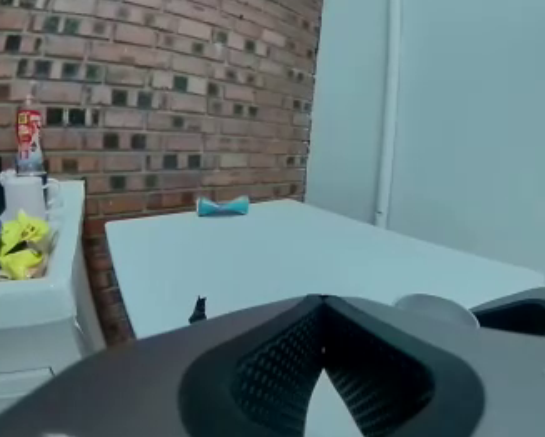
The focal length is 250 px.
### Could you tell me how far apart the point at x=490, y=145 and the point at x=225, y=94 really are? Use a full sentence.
Going straight from the point at x=490, y=145 to the point at x=225, y=94 covers 844 millimeters.

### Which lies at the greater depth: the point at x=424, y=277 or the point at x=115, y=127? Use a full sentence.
Of the point at x=424, y=277 and the point at x=115, y=127, the one with the larger depth is the point at x=115, y=127.

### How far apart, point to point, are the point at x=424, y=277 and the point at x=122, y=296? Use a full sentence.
The point at x=424, y=277 and the point at x=122, y=296 sit about 481 millimeters from each other.

